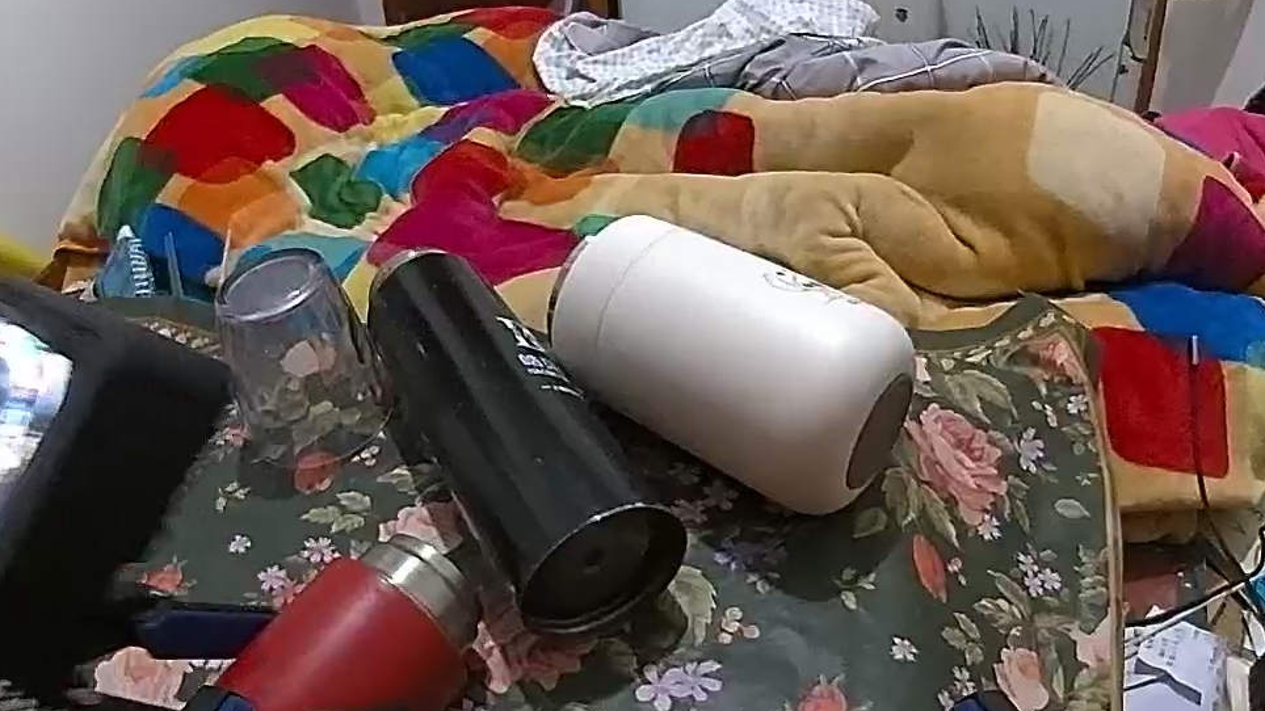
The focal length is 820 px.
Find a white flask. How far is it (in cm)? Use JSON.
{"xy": [731, 361], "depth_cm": 28.6}
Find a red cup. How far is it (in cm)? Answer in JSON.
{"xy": [357, 643], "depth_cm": 24.0}
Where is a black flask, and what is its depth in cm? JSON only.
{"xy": [521, 466], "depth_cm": 27.4}
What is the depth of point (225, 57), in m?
0.856
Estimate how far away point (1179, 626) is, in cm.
42.6
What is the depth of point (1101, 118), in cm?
53.9
